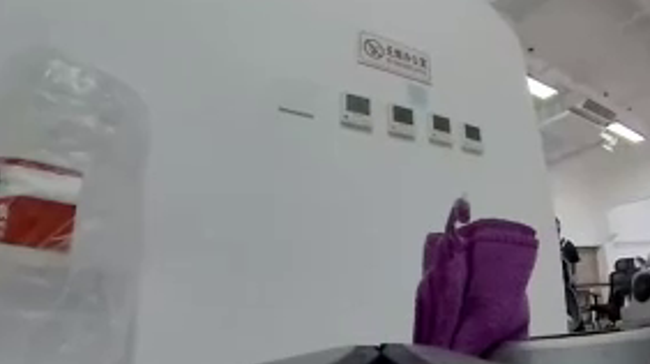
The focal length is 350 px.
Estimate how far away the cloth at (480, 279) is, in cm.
14.9
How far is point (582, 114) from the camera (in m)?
3.872
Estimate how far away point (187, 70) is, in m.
0.693
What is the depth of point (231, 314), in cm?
60.7
